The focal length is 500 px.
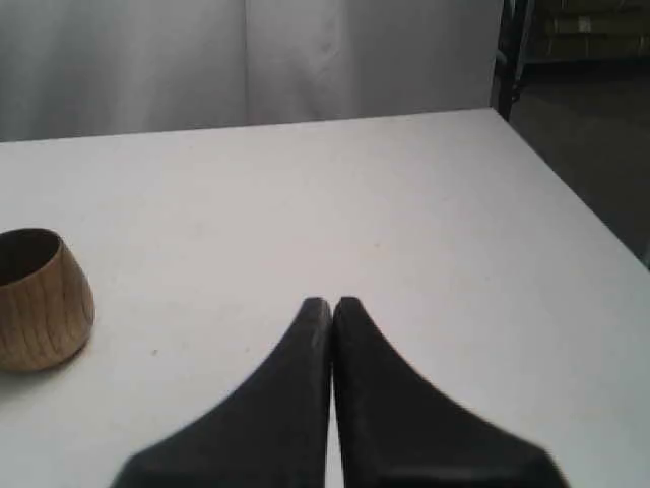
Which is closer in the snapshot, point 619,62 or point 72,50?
point 72,50

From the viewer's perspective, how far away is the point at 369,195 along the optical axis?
525mm

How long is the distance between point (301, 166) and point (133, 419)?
0.343 meters

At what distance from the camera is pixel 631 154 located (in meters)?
2.321

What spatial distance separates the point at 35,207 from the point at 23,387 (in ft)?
0.811

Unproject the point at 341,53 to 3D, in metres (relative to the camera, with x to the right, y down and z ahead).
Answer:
(0.029, -0.276, 0.814)

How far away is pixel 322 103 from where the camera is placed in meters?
0.843

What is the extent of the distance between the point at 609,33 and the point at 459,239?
3.139m

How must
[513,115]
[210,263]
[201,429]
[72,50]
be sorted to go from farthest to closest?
[513,115] → [72,50] → [210,263] → [201,429]

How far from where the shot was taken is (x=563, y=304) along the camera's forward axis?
0.383 m

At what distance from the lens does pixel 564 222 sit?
47.4 centimetres

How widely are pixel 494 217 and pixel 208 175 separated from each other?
311 millimetres

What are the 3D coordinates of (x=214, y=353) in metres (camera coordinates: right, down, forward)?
(-0.076, 0.091, 0.352)

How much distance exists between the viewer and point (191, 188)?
54.7 cm

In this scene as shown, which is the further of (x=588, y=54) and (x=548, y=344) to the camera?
(x=588, y=54)

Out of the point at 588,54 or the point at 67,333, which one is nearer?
the point at 67,333

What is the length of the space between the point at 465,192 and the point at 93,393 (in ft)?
1.257

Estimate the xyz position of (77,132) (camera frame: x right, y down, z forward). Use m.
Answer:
(-0.432, -0.159, 0.886)

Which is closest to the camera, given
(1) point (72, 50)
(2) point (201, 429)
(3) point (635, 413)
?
(2) point (201, 429)

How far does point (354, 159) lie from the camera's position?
595 millimetres

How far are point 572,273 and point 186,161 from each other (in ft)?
1.414

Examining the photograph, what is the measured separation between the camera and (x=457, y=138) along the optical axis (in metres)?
0.635

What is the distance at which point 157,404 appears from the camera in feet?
1.045
